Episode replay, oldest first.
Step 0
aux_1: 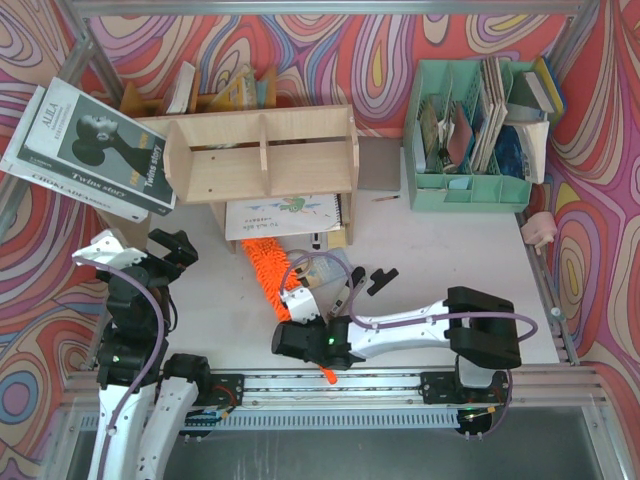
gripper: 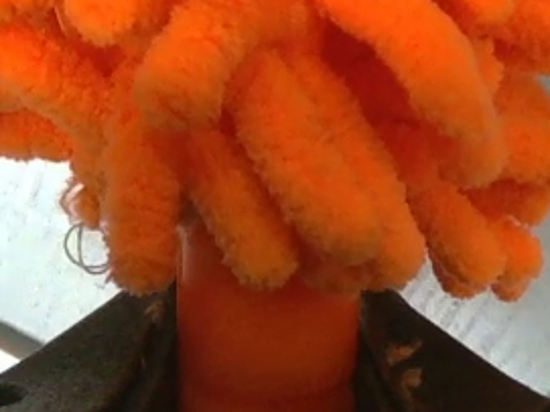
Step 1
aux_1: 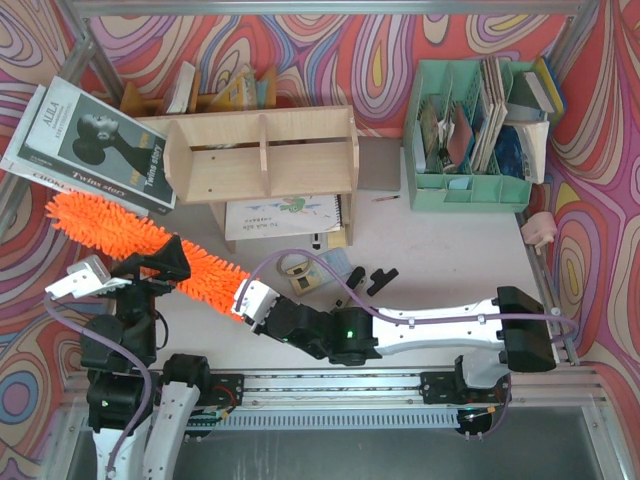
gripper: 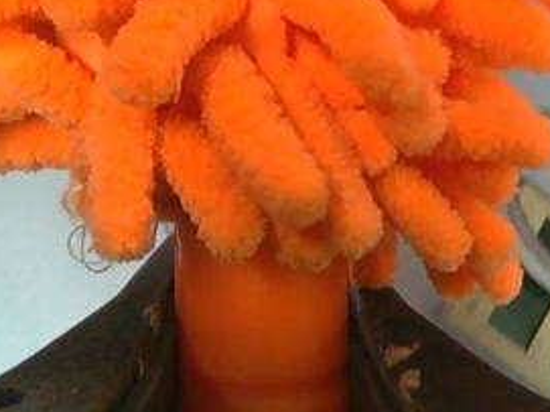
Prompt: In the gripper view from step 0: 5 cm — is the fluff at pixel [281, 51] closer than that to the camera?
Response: Nope

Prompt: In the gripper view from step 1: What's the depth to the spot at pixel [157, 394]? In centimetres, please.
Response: 8.6 cm

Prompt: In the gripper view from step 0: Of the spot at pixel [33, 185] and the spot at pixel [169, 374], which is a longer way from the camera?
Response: The spot at pixel [33, 185]

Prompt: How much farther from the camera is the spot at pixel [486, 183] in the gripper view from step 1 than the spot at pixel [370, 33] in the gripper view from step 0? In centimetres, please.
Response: 2.2 cm

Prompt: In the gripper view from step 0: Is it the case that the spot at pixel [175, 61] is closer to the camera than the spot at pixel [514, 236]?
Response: Yep

